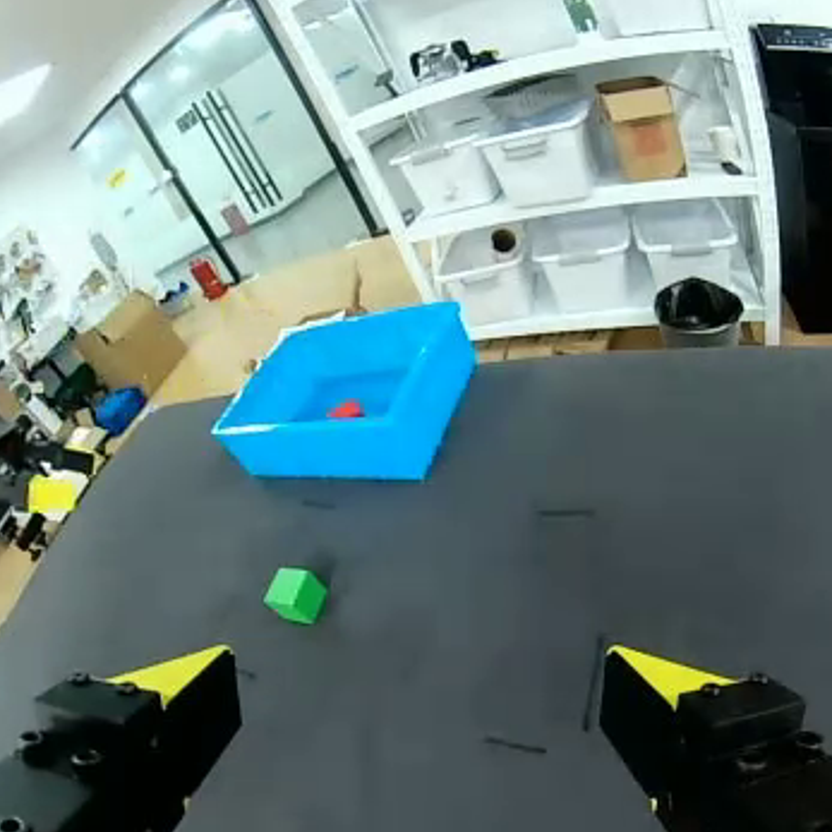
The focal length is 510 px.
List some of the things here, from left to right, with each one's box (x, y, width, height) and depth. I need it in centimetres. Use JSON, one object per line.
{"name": "brown cardboard box", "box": [74, 290, 113, 106], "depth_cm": 289.8}
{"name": "red fire extinguisher", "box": [189, 259, 39, 41], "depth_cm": 364.6}
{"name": "blue plastic bin", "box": [213, 302, 262, 178], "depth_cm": 52.8}
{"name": "green cube", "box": [264, 568, 64, 58], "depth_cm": 34.7}
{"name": "white storage shelf", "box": [405, 173, 355, 69], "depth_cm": 112.3}
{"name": "clear plastic storage box", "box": [436, 228, 96, 98], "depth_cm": 152.9}
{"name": "clear plastic storage box", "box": [475, 98, 122, 108], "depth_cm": 107.9}
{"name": "clear plastic storage box", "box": [530, 209, 120, 105], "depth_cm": 134.4}
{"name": "brown cardboard box", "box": [597, 77, 89, 103], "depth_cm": 100.7}
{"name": "clear plastic storage box", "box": [633, 199, 113, 91], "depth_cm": 122.3}
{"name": "black trash can", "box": [655, 278, 88, 70], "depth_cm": 125.4}

